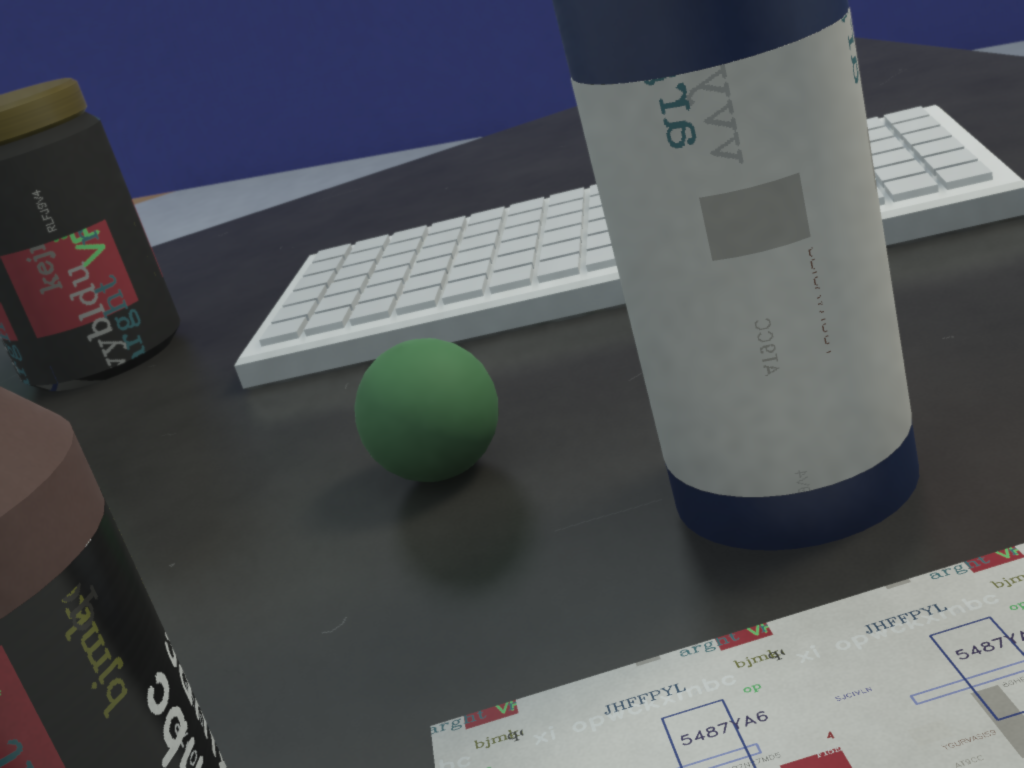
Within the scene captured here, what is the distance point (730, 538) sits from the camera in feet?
0.971

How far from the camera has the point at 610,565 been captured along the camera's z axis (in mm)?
304

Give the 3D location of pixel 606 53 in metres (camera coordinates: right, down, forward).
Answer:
(0.019, -0.068, 0.253)

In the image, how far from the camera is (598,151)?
271mm

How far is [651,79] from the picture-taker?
0.249 meters

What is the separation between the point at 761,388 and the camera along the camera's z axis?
27.3 cm

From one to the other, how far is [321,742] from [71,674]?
89mm

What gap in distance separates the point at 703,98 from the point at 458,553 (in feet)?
0.464

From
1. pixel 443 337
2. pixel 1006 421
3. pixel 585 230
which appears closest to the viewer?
pixel 1006 421

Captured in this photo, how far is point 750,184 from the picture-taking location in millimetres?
254

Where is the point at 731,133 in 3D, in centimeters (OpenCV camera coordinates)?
(4.5, -5.1, 25.0)

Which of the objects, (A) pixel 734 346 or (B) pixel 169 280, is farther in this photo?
(B) pixel 169 280

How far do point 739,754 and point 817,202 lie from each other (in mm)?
113

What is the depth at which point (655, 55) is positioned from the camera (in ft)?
0.809

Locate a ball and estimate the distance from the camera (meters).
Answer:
[426, 410], 0.346 meters

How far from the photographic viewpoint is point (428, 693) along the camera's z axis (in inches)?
10.87

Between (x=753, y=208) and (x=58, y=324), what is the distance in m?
0.370
